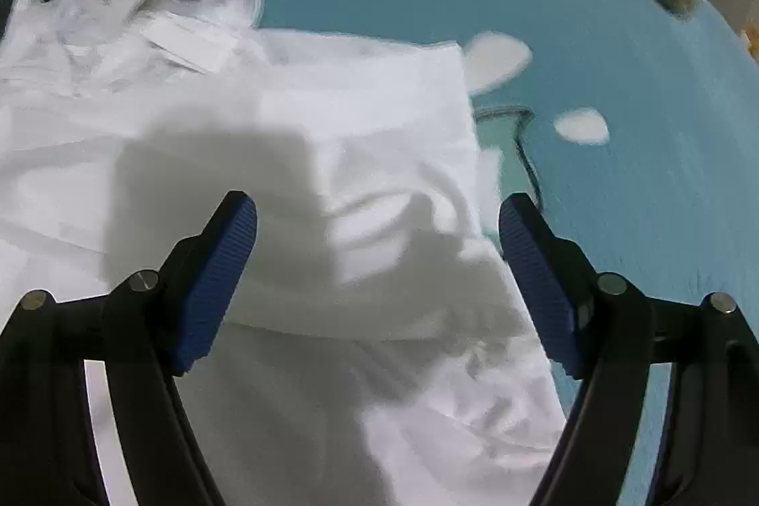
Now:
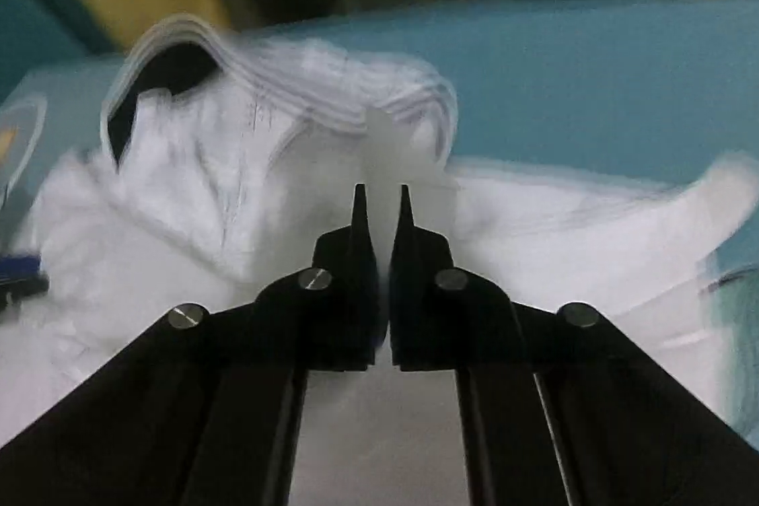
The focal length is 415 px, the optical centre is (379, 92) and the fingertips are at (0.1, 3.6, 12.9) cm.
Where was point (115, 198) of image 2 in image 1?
out of view
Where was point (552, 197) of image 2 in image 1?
[336, 46]
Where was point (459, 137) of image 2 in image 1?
[268, 10]
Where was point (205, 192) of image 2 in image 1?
[63, 64]
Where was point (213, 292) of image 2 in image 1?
[61, 133]
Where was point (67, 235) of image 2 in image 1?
out of view
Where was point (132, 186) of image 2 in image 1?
[4, 64]
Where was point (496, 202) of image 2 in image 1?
[290, 48]
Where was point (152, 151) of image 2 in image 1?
[23, 38]
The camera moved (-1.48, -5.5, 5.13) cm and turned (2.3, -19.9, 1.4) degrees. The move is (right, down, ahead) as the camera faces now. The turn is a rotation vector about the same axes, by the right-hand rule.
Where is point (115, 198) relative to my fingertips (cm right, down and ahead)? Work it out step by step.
In image 1: out of view, so can't triangulate
Depth by eye ≈ 22.3 cm
Right of the camera ≈ -17.2 cm
Down from the camera ≈ 6.9 cm
Offset = (right, down, depth) − fingertips = (-17.2, 6.9, 22.3) − (0.1, 3.6, 12.9) = (-17.3, 3.3, 9.4) cm
Is that point where the fingertips would close? no
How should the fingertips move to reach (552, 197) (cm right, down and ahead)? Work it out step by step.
In image 1: (336, 46)
Lens distortion: too large to triangulate
Depth by eye ≈ 16.3 cm
Right of the camera ≈ 7.4 cm
Down from the camera ≈ 4.5 cm
Offset = (right, down, depth) − fingertips = (7.4, 4.5, 16.3) − (0.1, 3.6, 12.9) = (7.3, 0.9, 3.4) cm
Is that point where the fingertips would close? no
